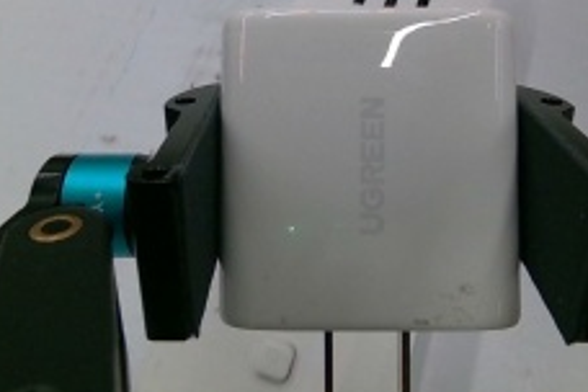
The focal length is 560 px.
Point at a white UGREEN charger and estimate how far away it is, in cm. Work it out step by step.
Position in the image: (370, 96)
Opposite edges: (223, 137), (514, 137)
Size in pixels = 514 - 223 = 291 px
Real size ≈ 4.1 cm
Depth = focal length · real size / size in pixels = 560 · 4.1 / 291 = 7.9 cm
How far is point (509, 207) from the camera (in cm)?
7.8
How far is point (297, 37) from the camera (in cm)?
7.9
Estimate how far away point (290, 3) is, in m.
0.294
